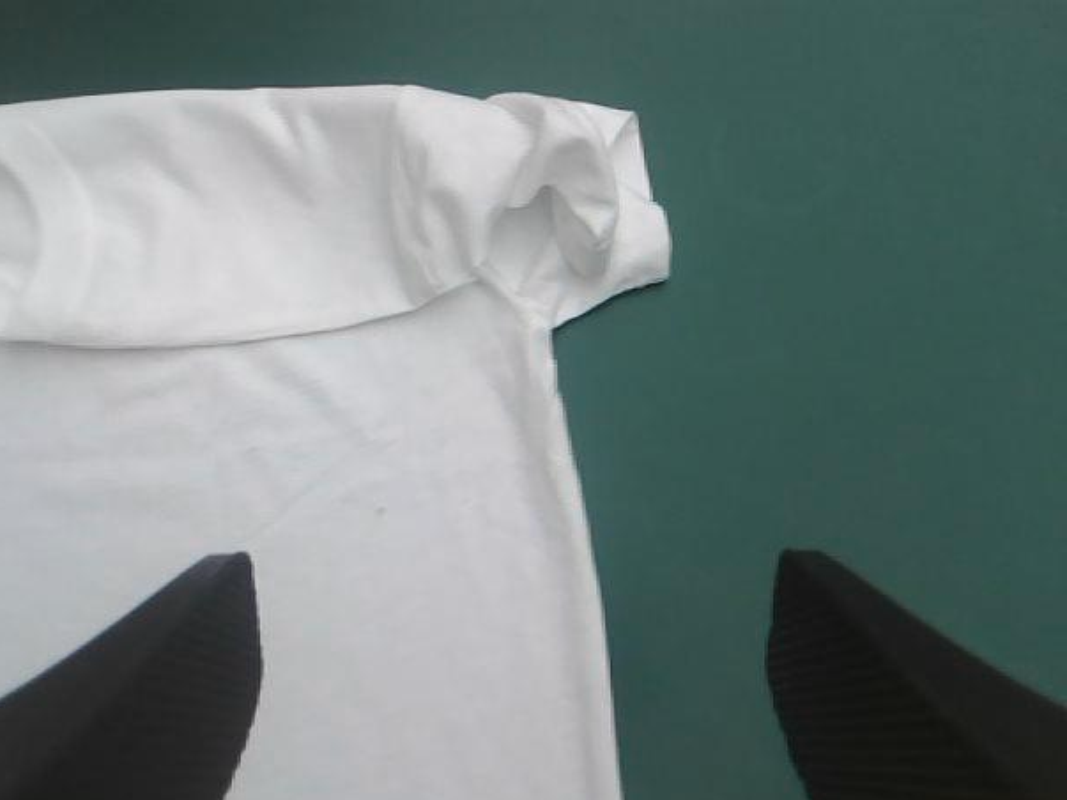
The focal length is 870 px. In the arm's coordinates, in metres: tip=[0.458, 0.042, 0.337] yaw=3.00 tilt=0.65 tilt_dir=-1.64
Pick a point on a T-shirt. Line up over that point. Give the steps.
T-shirt: at (253, 443)
Going straight down, the gripper lands at: (531, 633)
Gap right in the image ≈ -0.122 m
Gap up in the image ≈ 0.080 m
Image right, in the arm's axes = (cos(yaw), sin(yaw)) = (cos(3.00), sin(3.00)) = (-0.990, 0.141)
Image up, in the arm's axes = (-sin(yaw), cos(yaw)) = (-0.141, -0.990)
Move = gap right × image right + gap up × image up = -0.122 × (-0.990, 0.141) + 0.080 × (-0.141, -0.990) = (0.110, -0.096) m
New position = tip + move = (0.458, 0.042) + (0.110, -0.096) = (0.568, -0.054) m
Length of the move = √(0.110² + (-0.096)²) = 0.146 m
Lined up to begin with (within 0.02 m)? 0.146 ≥ 0.02, so no
